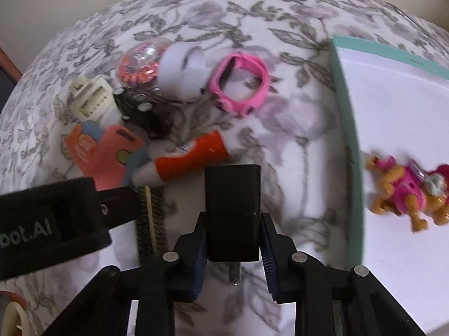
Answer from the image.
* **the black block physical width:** 2.6 cm
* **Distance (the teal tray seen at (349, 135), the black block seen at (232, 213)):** 9.9 cm
